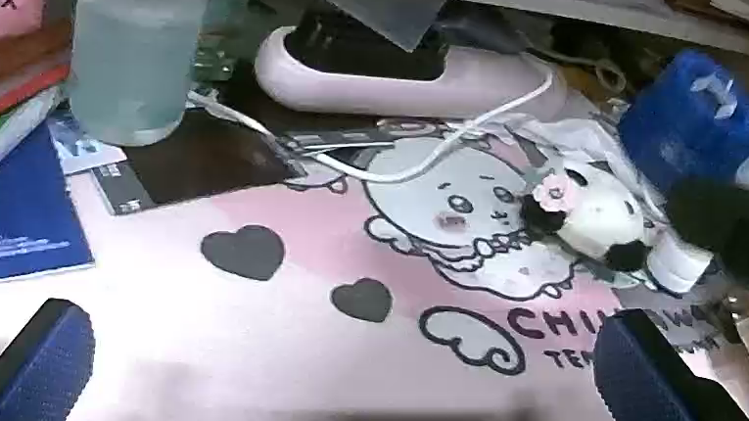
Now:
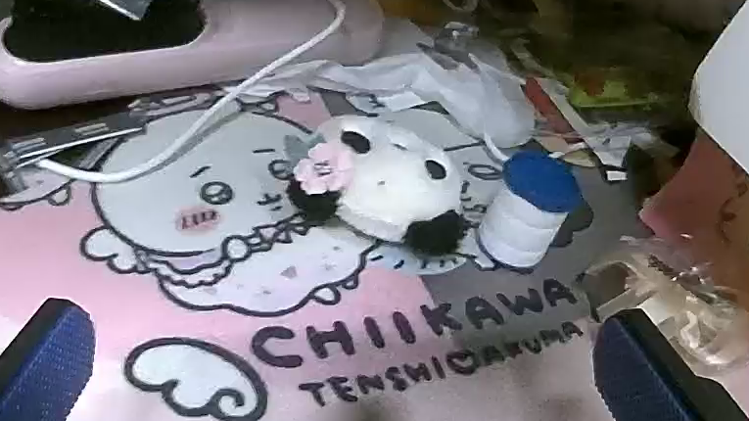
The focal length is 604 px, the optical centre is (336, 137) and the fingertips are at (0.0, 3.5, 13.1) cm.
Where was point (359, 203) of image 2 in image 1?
[579, 224]
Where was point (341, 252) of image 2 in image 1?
[556, 261]
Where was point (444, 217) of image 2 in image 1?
[634, 244]
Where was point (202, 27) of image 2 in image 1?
[442, 69]
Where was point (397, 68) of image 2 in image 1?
[575, 129]
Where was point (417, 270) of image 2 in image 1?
[609, 283]
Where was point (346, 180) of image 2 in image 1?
[573, 204]
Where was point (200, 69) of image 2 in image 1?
[437, 103]
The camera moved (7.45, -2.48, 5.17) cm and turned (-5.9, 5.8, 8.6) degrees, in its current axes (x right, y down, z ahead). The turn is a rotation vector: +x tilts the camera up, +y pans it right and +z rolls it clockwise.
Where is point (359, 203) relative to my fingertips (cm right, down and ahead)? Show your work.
In image 1: (579, 224)
Lens distortion: too large to triangulate
Depth ≈ 20.0 cm
Right of the camera = (x − centre x) × depth / focal length = (359 − 336) × 20.0 / 604 = 0.8 cm
Down from the camera = (y − centre y) × depth / focal length = (203 − 137) × 20.0 / 604 = 2.2 cm
Offset = (right, down, depth) − fingertips = (0.8, 2.2, 20.0) − (0.0, 3.5, 13.1) = (0.8, -1.3, 6.9) cm
Would closing now pinch that exact spot? no
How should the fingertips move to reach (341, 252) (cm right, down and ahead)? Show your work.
In image 1: (556, 261)
Lens distortion: too large to triangulate
Depth ≈ 20.9 cm
Right of the camera = (x − centre x) × depth / focal length = (341 − 336) × 20.9 / 604 = 0.2 cm
Down from the camera = (y − centre y) × depth / focal length = (252 − 137) × 20.9 / 604 = 4.0 cm
Offset = (right, down, depth) − fingertips = (0.2, 4.0, 20.9) − (0.0, 3.5, 13.1) = (0.2, 0.5, 7.8) cm
Would closing now pinch that exact spot? no
